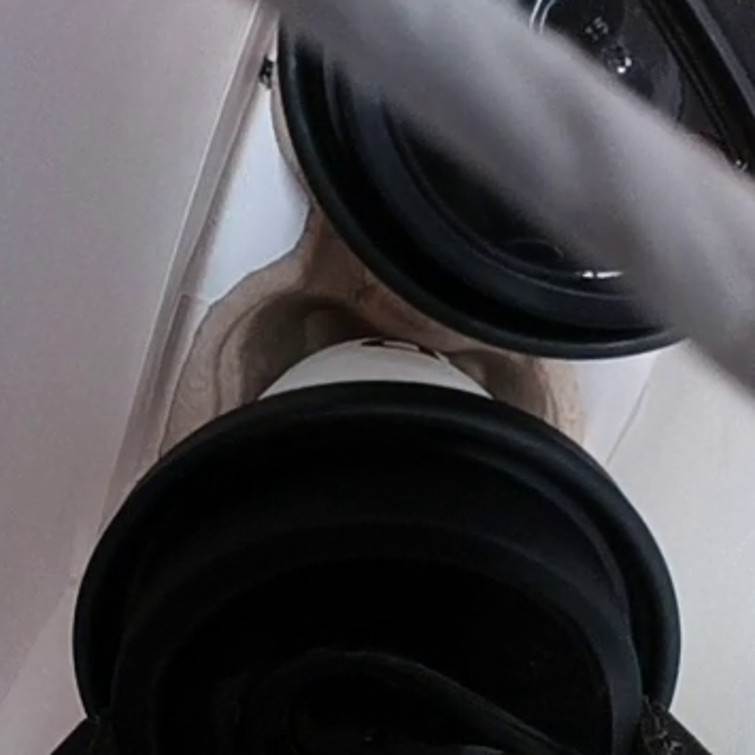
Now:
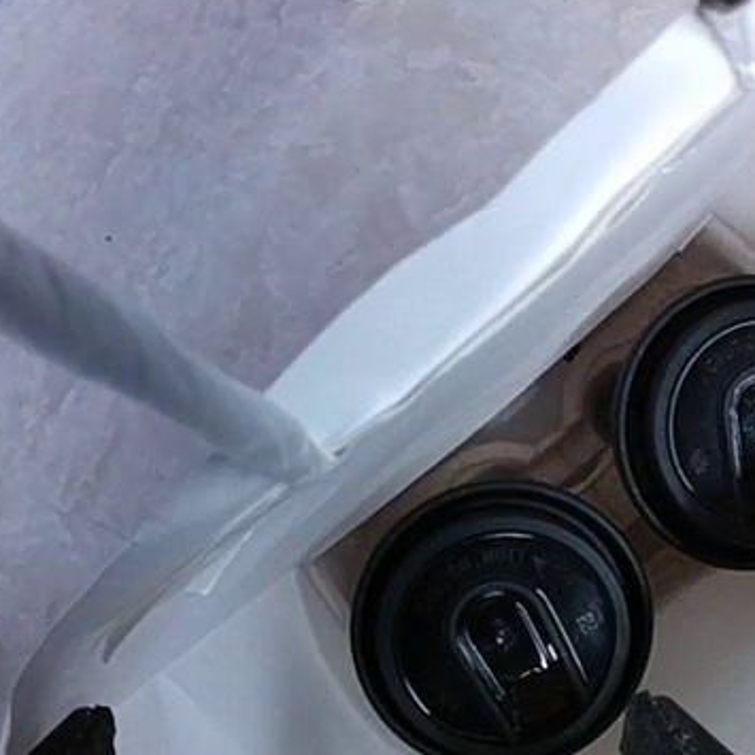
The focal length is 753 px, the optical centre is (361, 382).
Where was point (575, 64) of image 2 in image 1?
out of view
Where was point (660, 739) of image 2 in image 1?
on the gripper
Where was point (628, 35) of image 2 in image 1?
out of view
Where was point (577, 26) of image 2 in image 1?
out of view
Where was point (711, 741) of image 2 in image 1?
on the gripper
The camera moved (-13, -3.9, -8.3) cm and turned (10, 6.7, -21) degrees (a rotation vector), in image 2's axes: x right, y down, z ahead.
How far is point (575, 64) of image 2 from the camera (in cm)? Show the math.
Same point in image 1: out of view, so can't triangulate
Depth ≈ 36.5 cm
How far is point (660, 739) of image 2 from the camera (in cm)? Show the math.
Same point in image 1: it moves with the camera, so can't triangulate
Depth ≈ 8.3 cm
